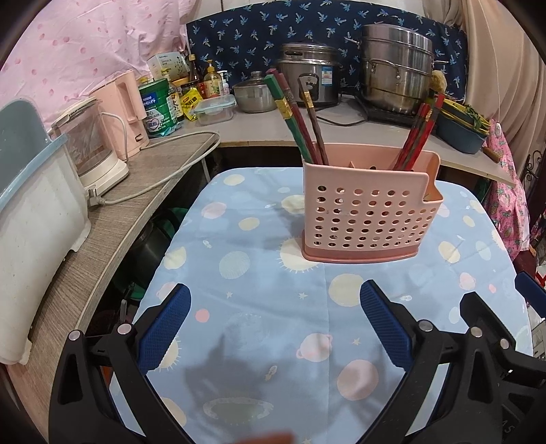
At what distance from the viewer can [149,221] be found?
46.7cm

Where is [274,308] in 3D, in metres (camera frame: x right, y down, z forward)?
(0.001, 0.106, 0.242)

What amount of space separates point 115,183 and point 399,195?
1.714ft

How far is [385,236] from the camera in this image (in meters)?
0.241

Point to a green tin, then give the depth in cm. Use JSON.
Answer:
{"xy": [158, 102], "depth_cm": 54.0}

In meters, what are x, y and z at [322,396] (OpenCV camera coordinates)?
(0.051, 0.183, 0.158)

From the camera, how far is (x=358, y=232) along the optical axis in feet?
0.789

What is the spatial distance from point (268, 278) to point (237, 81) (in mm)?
1087

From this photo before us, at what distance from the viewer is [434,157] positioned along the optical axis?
213mm

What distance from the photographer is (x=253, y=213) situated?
14.48 inches

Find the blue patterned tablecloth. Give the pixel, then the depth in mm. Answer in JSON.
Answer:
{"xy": [259, 307], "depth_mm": 244}

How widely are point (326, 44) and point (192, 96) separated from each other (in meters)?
0.657

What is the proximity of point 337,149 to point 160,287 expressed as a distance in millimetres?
310

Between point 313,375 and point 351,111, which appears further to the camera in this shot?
point 351,111

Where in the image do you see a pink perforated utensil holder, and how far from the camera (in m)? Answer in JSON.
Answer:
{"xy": [367, 212], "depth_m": 0.221}

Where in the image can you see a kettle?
(95, 150)

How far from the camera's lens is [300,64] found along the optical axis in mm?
582

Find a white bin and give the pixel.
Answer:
(33, 219)

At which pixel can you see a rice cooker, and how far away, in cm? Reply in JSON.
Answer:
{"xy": [309, 77], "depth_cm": 60.7}

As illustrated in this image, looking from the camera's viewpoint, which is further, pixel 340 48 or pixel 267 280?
pixel 340 48

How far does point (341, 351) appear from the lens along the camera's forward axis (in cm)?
19.3

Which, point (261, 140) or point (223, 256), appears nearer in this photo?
point (223, 256)

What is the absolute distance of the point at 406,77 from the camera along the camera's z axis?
0.447 meters
